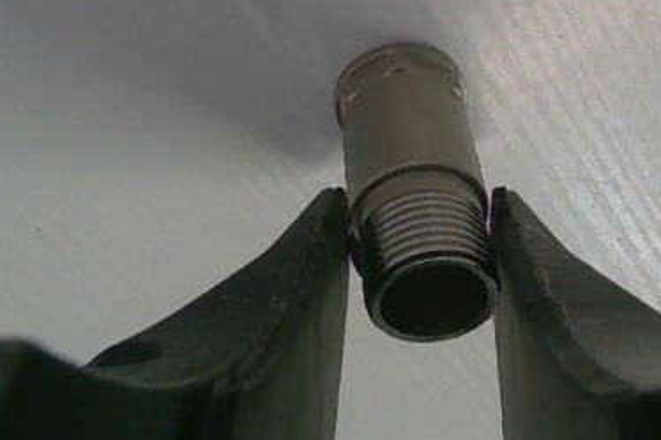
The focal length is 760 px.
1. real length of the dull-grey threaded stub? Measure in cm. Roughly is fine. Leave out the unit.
5
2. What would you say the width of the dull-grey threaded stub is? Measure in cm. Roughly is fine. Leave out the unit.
2
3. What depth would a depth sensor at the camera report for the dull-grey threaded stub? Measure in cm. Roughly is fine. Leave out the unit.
12
